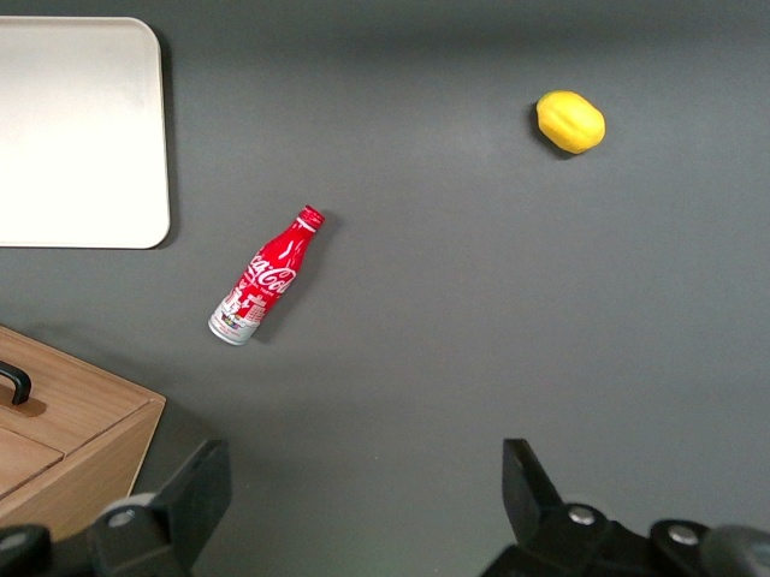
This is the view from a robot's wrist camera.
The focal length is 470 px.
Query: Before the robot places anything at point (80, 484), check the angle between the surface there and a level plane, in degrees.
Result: approx. 89 degrees
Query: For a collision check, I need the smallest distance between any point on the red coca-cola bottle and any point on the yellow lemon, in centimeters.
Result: approx. 26.5 cm
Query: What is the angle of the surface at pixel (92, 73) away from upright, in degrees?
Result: approx. 89 degrees
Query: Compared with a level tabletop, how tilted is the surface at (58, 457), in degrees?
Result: approx. 90 degrees
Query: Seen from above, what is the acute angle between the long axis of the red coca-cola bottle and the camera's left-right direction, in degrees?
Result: approx. 51 degrees
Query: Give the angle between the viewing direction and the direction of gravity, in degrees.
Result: approx. 8 degrees
